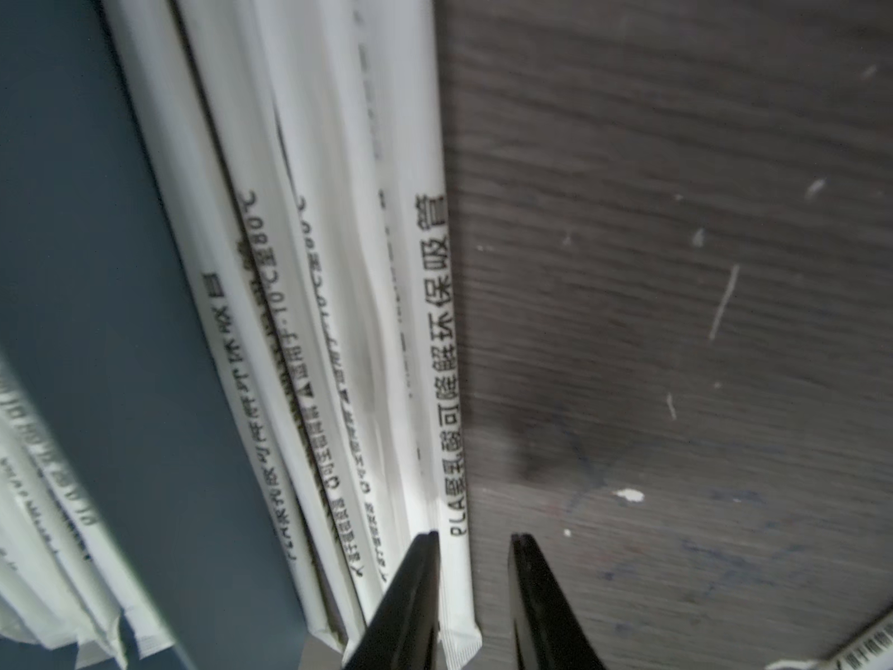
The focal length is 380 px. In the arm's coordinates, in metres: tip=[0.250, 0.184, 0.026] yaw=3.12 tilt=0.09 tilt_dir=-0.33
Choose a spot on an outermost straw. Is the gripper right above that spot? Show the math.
Outermost straw: pixel (446, 348)
Spot straight below the gripper: (494, 493)
Error right in the picture ~ -0.012 m
Error up in the picture ~ 0.046 m
Picture right, in the arm's axes = (cos(yaw), sin(yaw)) = (cos(3.12), sin(3.12)) = (-1.000, 0.022)
Picture up, in the arm's axes = (-sin(yaw), cos(yaw)) = (-0.022, -1.000)
Move = error right * picture right + error up * picture up = -0.012 * (-1.000, 0.022) + 0.046 * (-0.022, -1.000) = (0.011, -0.046) m
Goal = tip + move = (0.250, 0.184) + (0.011, -0.046) = (0.261, 0.138) m
Distance to move = sqrt(0.011**2 + (-0.046)**2) = 0.047 m
Lined up (within 0.02 m)? 0.047 >= 0.02, so no
